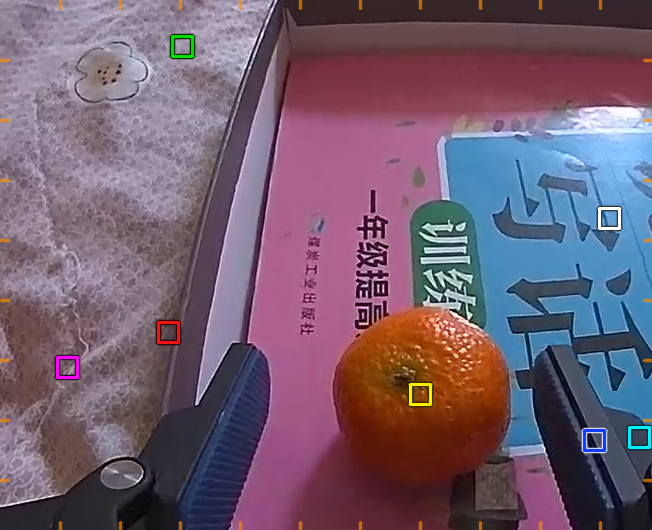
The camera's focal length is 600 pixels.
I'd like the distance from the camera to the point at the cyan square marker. 81mm
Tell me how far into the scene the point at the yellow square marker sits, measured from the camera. 118mm
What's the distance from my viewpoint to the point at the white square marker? 174mm
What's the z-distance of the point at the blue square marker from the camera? 82mm
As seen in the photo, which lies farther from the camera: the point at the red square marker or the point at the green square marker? the point at the green square marker
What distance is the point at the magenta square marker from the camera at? 168mm
